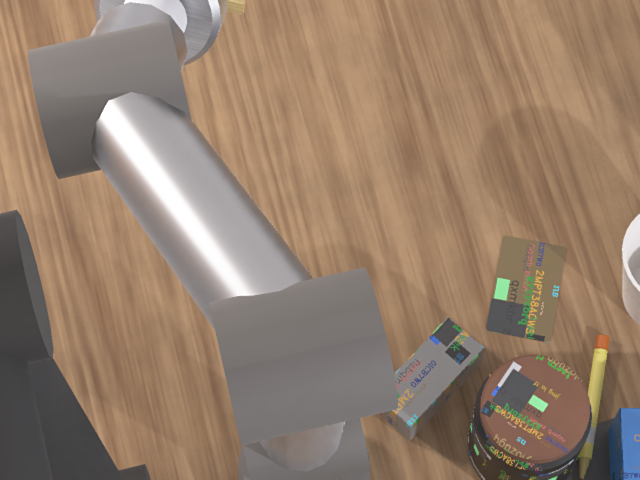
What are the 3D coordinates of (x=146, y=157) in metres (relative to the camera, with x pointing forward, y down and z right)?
(1.018, -0.047, -0.099)

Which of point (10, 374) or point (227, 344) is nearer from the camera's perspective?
point (10, 374)

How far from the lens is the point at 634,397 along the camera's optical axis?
1457mm

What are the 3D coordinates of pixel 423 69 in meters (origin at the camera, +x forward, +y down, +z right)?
(1.567, -0.149, 0.090)

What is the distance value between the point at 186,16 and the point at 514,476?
444mm

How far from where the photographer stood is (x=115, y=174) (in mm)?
1035

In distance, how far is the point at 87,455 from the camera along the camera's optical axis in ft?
3.287

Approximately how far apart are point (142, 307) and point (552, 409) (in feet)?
1.202

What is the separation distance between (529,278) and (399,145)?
162 mm

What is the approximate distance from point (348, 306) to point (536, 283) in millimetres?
582

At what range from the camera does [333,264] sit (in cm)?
150.3

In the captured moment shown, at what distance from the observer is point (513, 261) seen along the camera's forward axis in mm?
1500

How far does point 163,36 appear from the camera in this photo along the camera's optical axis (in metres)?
1.058

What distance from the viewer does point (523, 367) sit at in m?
1.340

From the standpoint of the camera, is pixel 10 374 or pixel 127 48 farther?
pixel 127 48

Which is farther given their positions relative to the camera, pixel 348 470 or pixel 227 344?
pixel 348 470

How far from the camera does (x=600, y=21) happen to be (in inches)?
62.23
